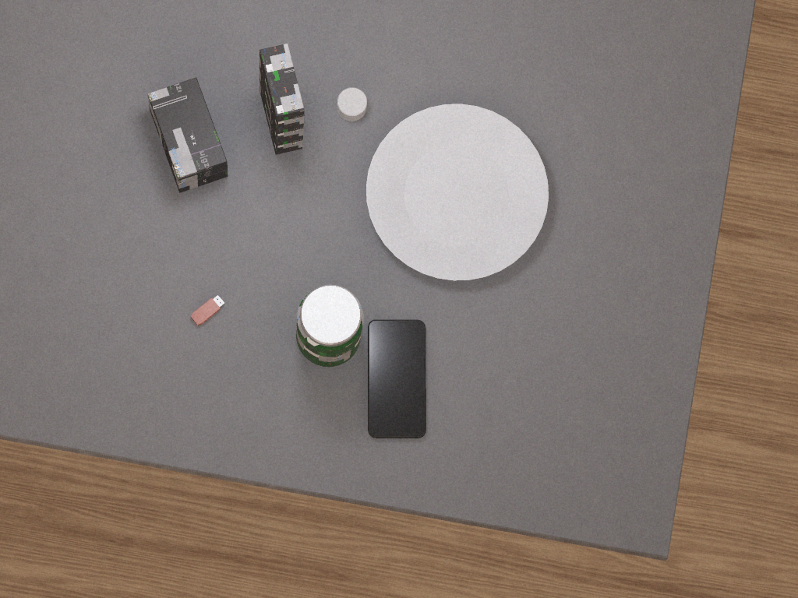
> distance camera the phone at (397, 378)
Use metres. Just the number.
3.88
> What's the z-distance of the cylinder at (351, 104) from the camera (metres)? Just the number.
3.94
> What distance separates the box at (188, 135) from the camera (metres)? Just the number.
3.87
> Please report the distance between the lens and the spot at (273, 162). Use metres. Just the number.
3.94
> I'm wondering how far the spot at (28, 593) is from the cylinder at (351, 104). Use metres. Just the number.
1.01
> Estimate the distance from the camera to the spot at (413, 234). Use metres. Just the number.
3.92
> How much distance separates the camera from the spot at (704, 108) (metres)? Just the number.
3.99
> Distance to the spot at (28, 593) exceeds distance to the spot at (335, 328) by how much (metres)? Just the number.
0.69
